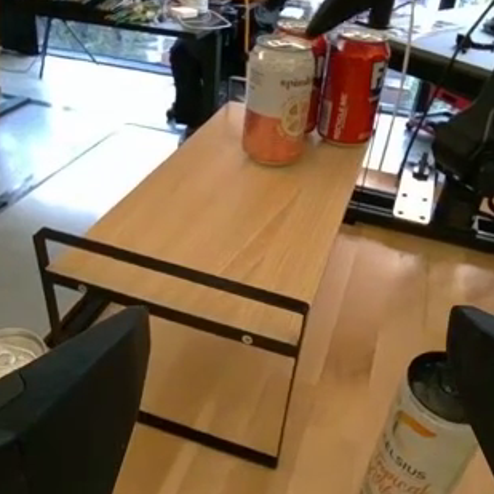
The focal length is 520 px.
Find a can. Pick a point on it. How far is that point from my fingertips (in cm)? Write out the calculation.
Where the fingertips would meet: at (294, 327), depth ≈ 11.0 cm
Can: at (282, 64), depth ≈ 50.5 cm
Ahead = object depth − fingertip depth = 50.5 − 11.0 = 39.5 cm
Right of the fingertips ≈ 2.5 cm
Down from the fingertips ≈ -18.8 cm
Distance = √(ahead² + right² + down²) = √(39.5² + 2.5² + (-18.8)²) = 43.8 cm
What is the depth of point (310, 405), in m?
0.481
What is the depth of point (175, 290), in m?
0.378
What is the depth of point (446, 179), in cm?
71.0
